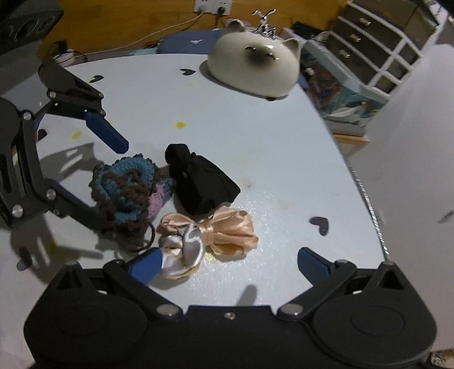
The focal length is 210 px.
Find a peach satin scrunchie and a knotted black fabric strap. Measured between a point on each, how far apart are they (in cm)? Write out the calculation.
Peach satin scrunchie: pixel (227, 231), depth ≈ 19.1 cm
Knotted black fabric strap: pixel (204, 187), depth ≈ 19.7 cm
Offset across the image ≈ 4.6 cm
Depth offset = 19.7 - 19.1 = 0.6 cm
Distance = sqrt(offset across the image^2 + depth offset^2) = sqrt(4.6^2 + 0.6^2) = 4.6 cm
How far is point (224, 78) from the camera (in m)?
0.340
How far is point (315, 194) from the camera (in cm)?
27.9
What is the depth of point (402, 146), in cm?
66.5
